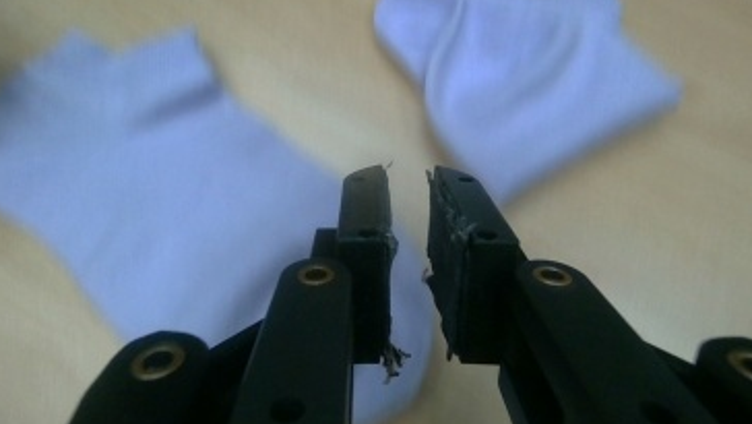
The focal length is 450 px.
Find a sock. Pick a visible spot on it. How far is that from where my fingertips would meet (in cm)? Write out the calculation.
Where the fingertips would meet: at (398, 212), depth: about 11.2 cm
Sock: at (112, 149), depth: about 16.2 cm
Forward = object depth - fingertip depth = 16.2 - 11.2 = 5.0 cm
Right of the fingertips: about -10.0 cm
Down from the fingertips: about -1.9 cm
Distance = sqrt(forward^2 + right^2 + down^2) = sqrt(5.0^2 + (-10.0)^2 + (-1.9)^2) = 11.3 cm
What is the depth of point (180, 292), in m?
0.14
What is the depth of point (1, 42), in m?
0.19
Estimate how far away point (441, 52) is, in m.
0.17
